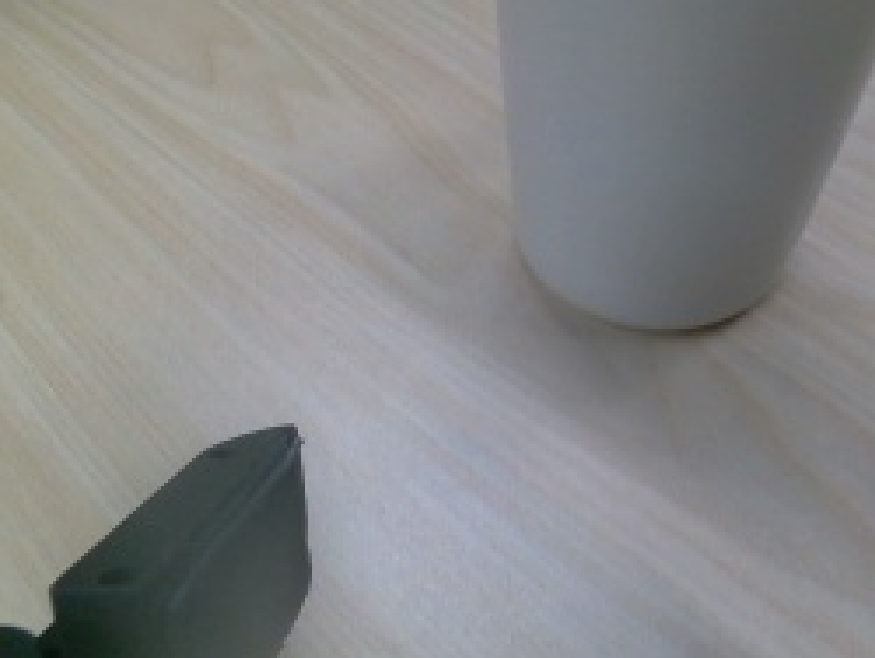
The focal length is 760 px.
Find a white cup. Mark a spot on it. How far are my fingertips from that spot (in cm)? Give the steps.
Where the fingertips would meet: at (594, 463), depth ~ 11.2 cm
White cup: at (680, 99), depth ~ 12.3 cm
Forward = object depth - fingertip depth = 12.3 - 11.2 = 1.1 cm
Right of the fingertips ~ 1.5 cm
Down from the fingertips ~ -5.8 cm
Straight-line distance = sqrt(forward**2 + right**2 + down**2) = sqrt(1.1**2 + 1.5**2 + (-5.8)**2) = 6.1 cm
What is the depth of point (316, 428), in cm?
16.9
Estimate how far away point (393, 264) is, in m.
0.195
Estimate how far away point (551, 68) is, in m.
0.131
